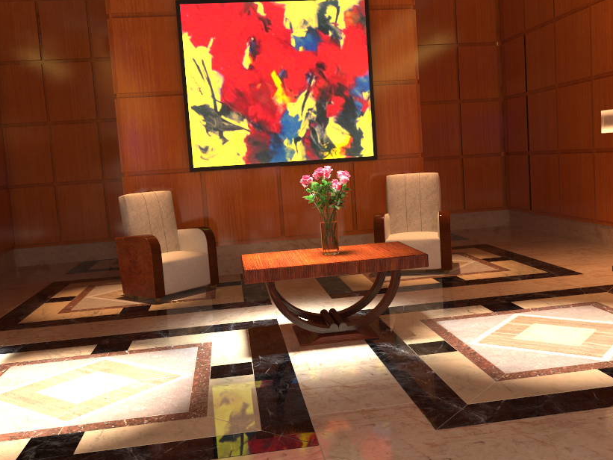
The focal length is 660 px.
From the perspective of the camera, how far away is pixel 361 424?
2.94 m

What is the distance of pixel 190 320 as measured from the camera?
517 cm

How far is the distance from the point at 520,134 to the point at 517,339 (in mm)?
5697

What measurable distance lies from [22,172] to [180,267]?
3947mm

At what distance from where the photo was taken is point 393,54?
7108 millimetres

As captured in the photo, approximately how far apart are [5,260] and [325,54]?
4.93m

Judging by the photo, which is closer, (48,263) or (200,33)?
(200,33)

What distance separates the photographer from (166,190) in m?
6.96

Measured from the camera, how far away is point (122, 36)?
22.2 ft

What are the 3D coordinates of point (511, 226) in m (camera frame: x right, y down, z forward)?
(3.01, -0.05, 9.64)

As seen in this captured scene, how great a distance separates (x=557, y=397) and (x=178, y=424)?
177 cm

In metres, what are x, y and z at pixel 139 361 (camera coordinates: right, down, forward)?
(-1.04, 0.82, 4.18)

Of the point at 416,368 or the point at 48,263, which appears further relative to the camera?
the point at 48,263

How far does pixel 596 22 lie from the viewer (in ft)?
23.0

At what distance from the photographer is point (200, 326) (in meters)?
4.95

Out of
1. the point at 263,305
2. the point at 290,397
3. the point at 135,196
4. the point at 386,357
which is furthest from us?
the point at 135,196

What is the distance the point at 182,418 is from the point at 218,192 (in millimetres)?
4080

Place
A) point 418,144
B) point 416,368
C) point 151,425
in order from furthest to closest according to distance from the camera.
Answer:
point 418,144
point 416,368
point 151,425

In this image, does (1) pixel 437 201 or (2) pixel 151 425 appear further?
(1) pixel 437 201

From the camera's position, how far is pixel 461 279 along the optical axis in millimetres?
5996

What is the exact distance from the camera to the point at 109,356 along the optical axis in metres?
4.33

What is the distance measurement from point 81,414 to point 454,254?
5.03 meters

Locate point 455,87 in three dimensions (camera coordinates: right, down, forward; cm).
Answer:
(216, -205, 946)
